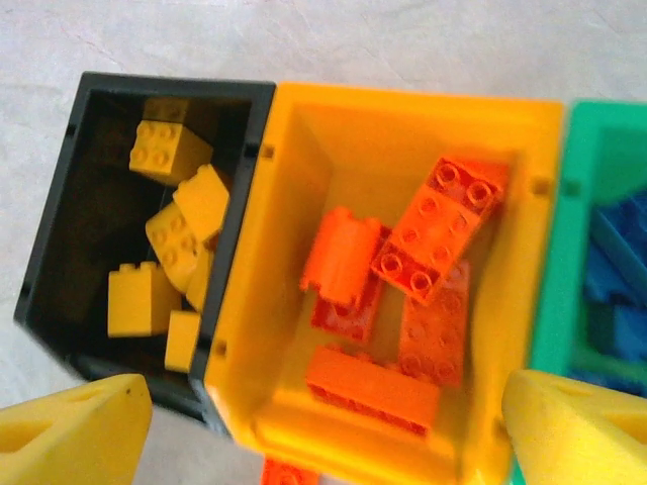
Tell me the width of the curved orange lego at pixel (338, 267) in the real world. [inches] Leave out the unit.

1.1

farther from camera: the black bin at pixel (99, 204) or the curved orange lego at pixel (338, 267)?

black bin

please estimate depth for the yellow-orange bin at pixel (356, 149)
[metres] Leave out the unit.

0.211

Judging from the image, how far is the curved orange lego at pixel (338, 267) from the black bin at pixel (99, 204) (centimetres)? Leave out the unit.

15.2

